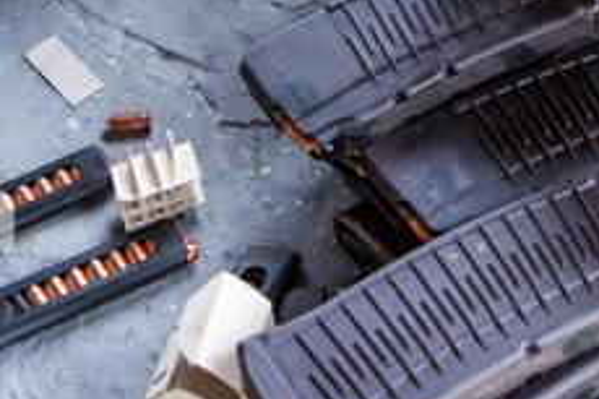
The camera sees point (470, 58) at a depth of 1133 millimetres.
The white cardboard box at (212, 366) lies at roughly 1030 millimetres from the camera.
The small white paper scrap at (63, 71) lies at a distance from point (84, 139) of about 46 millimetres.
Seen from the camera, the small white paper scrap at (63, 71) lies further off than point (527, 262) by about 179 millimetres.
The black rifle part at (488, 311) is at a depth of 1035 millimetres.
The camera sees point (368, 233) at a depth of 1122 millimetres.
